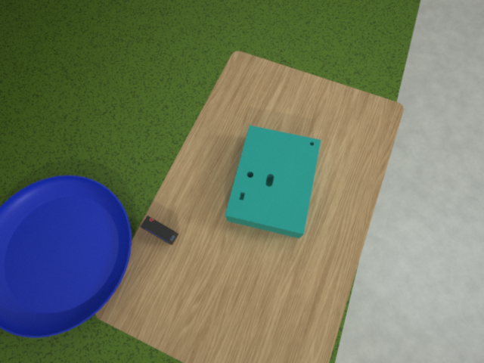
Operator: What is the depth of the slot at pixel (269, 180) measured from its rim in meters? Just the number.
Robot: 0.02
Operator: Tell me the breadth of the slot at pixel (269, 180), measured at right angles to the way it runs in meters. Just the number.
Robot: 0.01
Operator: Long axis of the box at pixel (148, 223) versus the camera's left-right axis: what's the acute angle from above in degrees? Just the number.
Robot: 29
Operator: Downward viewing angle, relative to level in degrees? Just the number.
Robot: 71
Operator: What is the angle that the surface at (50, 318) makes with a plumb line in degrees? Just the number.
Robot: 65
